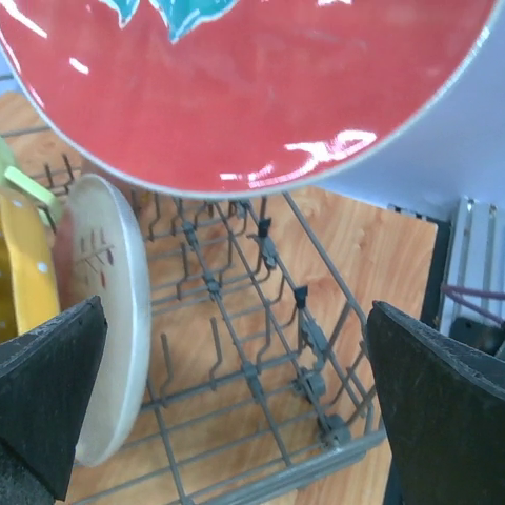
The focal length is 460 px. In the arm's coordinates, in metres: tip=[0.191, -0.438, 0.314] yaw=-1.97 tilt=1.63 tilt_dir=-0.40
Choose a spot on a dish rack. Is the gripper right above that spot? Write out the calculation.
Dish rack: at (259, 420)
Spot straight below the gripper: below the image
Gap right in the image ≈ 0.027 m
Gap up in the image ≈ 0.085 m
Image right, in the arm's axes = (cos(yaw), sin(yaw)) = (cos(-1.97), sin(-1.97)) = (-0.389, -0.921)
Image up, in the arm's axes = (-sin(yaw), cos(yaw)) = (0.921, -0.389)
Move = gap right × image right + gap up × image up = 0.027 × (-0.389, -0.921) + 0.085 × (0.921, -0.389) = (0.068, -0.058) m
Goal = tip + move = (0.191, -0.438) + (0.068, -0.058) = (0.259, -0.496) m
Length of the move = √(0.068² + (-0.058)²) = 0.089 m
Lined up (within 0.02 m)? 0.089 ≥ 0.02, so no
